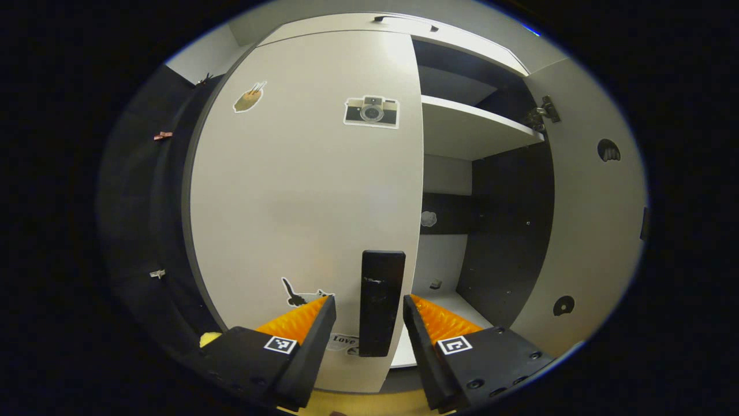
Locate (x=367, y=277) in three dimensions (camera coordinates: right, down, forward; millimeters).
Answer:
(-1, 50, 117)

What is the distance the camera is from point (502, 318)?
10.12 inches

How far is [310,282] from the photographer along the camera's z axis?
15.0 centimetres

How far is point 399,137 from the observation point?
0.468 ft

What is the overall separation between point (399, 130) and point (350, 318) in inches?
7.98

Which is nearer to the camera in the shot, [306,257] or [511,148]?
[306,257]

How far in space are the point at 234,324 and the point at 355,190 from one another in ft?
0.85

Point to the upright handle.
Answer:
(381, 300)

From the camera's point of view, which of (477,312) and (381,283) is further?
(477,312)

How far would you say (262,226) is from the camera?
0.15m

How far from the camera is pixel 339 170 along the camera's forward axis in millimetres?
144

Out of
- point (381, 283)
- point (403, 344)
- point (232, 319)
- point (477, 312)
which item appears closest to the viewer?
point (381, 283)

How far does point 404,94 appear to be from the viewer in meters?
0.14

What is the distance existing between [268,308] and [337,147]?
19.7 centimetres

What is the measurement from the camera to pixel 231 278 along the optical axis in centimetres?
15.1

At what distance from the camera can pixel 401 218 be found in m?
0.15

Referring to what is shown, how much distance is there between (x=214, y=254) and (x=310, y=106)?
20.4 centimetres

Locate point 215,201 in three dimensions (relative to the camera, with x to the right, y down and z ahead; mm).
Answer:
(-160, -12, 143)
